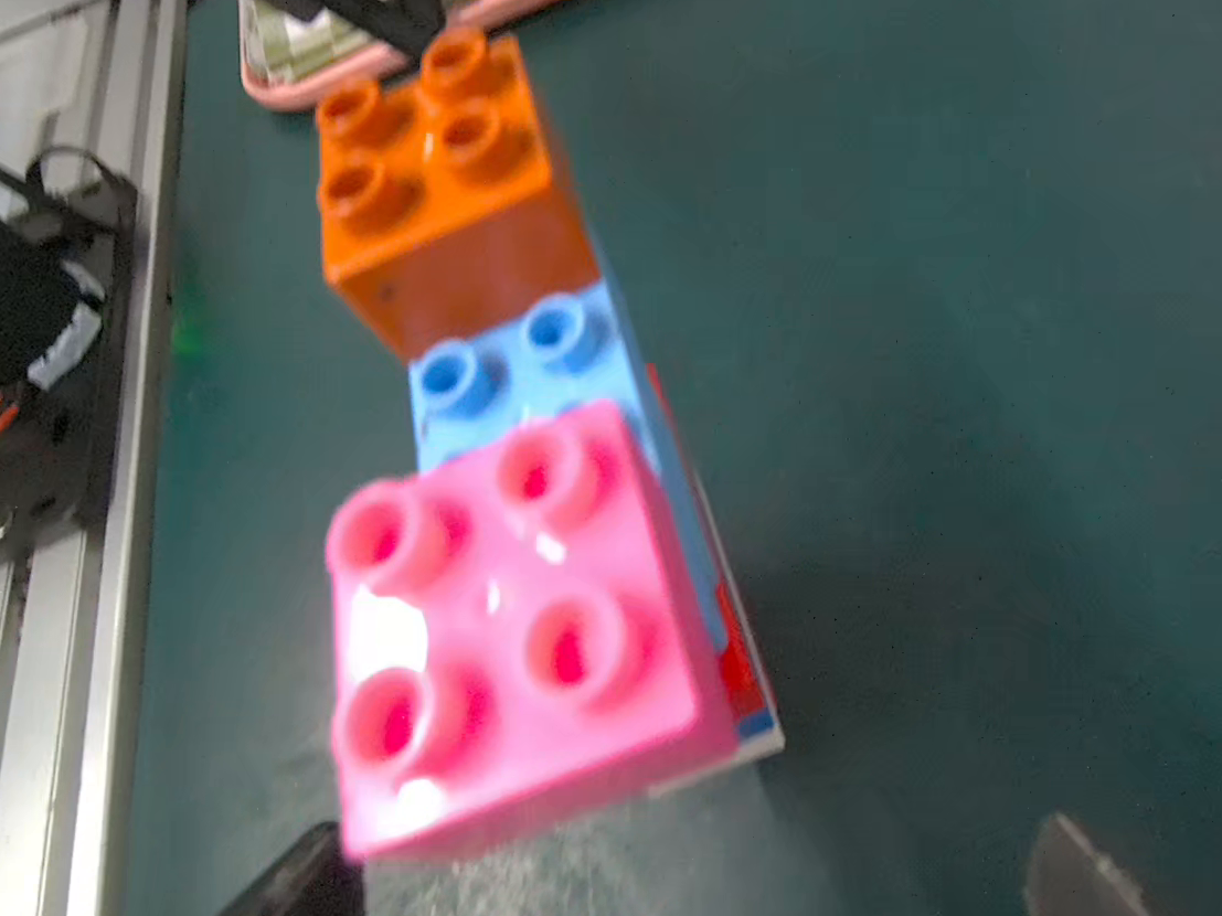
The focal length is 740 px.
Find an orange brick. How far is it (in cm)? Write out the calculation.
Position in the image: (450, 209)
Opposite edges: (391, 89), (489, 328)
Apparent span = √((489 - 391)² + (328 - 89)²) = 258 px
True span ≈ 3.6 cm
Distance = focal length × true span / apparent span = 740 × 3.6 / 258 = 10.3 cm
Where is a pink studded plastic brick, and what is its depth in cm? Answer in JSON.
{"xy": [531, 692], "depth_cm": 6.4}
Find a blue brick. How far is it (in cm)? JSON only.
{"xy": [553, 361], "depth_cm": 9.5}
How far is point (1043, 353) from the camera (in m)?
0.250
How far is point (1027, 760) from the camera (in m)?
0.194
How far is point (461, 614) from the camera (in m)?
0.070
